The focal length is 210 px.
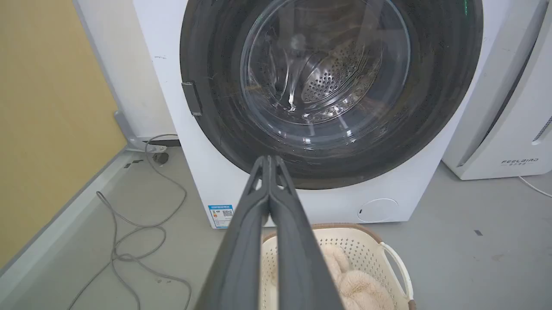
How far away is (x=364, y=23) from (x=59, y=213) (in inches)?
41.56

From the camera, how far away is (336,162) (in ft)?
1.507

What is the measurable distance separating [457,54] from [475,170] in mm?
648

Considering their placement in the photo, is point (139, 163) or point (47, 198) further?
point (139, 163)

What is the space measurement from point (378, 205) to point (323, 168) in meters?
0.245

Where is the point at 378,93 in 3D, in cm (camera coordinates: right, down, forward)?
(21.9, -11.7, 43.2)

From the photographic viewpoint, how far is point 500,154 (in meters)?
0.673

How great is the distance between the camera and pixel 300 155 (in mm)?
468

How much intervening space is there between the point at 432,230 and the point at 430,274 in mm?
152

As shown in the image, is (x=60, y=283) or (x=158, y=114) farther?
(x=158, y=114)

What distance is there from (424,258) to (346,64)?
1.855 ft

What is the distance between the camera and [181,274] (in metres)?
0.579

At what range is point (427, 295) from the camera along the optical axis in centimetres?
49.0

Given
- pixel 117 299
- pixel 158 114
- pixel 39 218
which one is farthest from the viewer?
pixel 158 114

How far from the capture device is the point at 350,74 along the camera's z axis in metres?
0.434

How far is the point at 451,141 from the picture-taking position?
79.4 centimetres

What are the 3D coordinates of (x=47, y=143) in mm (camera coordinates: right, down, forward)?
(-738, -21, 662)

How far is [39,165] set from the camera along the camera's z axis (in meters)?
0.639

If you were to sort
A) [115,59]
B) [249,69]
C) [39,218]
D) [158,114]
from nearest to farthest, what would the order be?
[249,69], [39,218], [115,59], [158,114]

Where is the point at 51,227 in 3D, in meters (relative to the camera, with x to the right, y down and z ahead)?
(-0.745, 0.262, 0.675)

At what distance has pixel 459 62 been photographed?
1.057 feet

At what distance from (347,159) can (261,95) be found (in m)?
0.230

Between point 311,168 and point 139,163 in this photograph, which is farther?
point 139,163
